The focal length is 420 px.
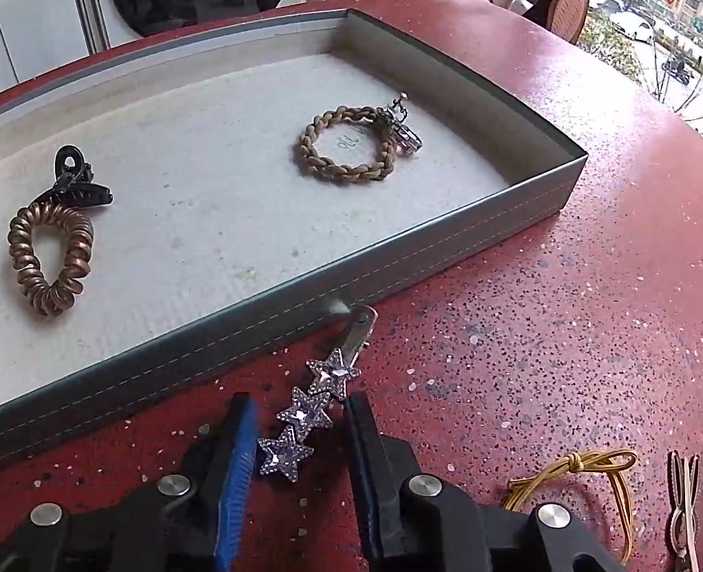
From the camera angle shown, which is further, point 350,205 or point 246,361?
point 350,205

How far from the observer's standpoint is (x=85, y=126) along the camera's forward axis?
0.214 metres

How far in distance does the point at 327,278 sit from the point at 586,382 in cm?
10.9

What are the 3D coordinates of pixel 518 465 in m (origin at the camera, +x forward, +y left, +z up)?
(0.124, -0.057, -0.058)

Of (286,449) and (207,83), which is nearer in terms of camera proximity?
(286,449)

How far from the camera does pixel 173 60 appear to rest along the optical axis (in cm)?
22.8

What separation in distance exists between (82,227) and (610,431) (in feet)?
0.722

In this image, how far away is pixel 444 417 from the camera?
0.132 m

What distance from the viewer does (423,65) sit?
0.243 meters

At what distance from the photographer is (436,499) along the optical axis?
7.3 centimetres

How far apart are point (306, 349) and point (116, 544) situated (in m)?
0.094

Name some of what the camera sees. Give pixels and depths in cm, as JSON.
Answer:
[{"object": "star clip", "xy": [307, 417], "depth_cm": 12.4}, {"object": "tray", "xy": [228, 338], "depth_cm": 11.5}]

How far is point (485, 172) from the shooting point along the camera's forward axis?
0.681 ft

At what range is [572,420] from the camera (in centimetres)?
13.5

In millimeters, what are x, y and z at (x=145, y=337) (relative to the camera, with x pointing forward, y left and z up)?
(135, 71, -18)

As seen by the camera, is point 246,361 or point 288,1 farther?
point 288,1

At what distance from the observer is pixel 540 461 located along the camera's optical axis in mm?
125

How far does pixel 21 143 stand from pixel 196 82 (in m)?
0.124
